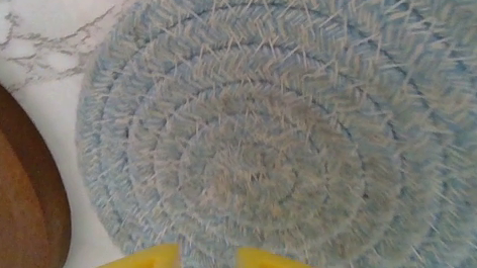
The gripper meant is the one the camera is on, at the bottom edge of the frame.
lateral/vertical alignment correction for the blue-grey woven coaster @ (308, 138)
Roughly is fine.
Answer: Right by 2 centimeters / up by 3 centimeters.
Would the gripper still be short of the blue-grey woven coaster @ (308, 138) after advancing 2 centimeters in the direction it points? Write 1 for yes and 0 for no.
Answer: 0
